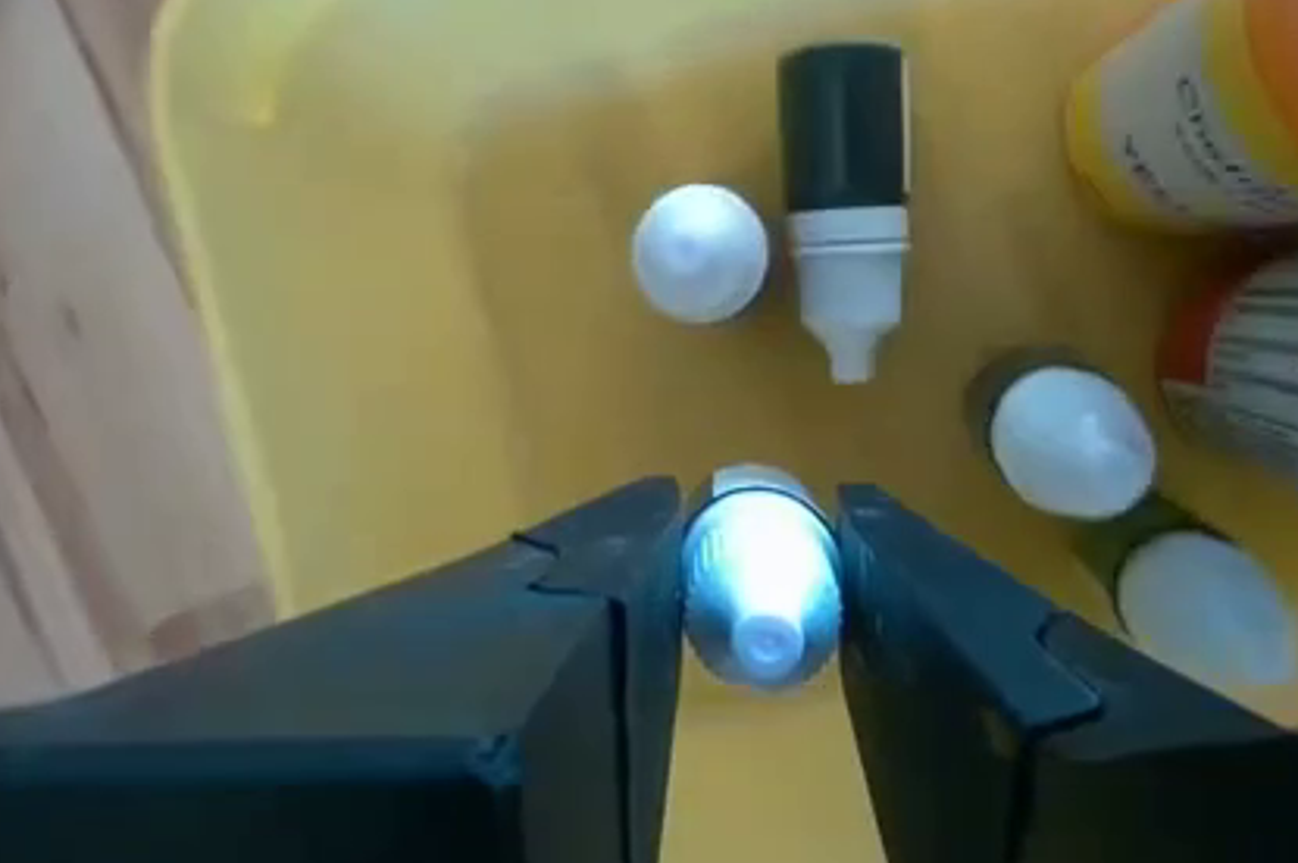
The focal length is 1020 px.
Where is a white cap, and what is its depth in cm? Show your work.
Position in the image: (702, 236)
Opposite edges: (700, 186), (700, 323)
Size in pixels = 323 − 186 = 137 px
Real size ≈ 1.8 cm
Depth = focal length × real size ÷ size in pixels = 1020 × 1.8 ÷ 137 = 13.4 cm
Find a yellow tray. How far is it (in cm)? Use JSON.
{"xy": [473, 35], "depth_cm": 17.0}
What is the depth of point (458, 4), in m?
0.170
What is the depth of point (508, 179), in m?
0.171
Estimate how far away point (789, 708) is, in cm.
16.9
